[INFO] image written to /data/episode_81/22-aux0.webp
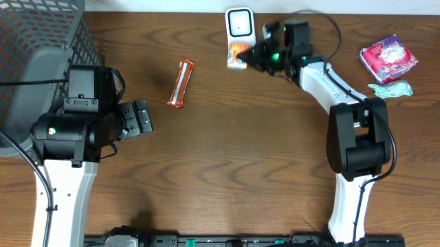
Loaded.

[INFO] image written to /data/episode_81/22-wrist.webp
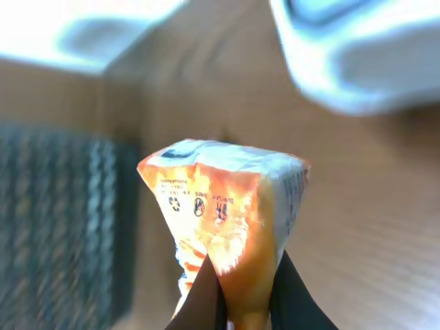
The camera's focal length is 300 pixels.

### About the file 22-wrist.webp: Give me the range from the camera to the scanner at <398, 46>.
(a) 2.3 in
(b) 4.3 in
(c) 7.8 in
(b)

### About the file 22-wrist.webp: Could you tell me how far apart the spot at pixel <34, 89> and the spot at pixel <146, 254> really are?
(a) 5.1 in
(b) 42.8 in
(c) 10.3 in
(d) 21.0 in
(d)

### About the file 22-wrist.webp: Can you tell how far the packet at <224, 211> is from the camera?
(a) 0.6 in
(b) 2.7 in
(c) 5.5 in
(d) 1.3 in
(b)

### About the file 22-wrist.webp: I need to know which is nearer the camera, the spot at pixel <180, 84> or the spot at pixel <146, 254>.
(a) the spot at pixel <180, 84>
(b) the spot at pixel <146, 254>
(a)

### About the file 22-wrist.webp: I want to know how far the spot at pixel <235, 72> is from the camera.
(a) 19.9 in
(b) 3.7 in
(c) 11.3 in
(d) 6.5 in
(c)

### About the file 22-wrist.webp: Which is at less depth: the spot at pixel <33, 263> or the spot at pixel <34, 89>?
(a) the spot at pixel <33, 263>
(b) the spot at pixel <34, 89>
(a)

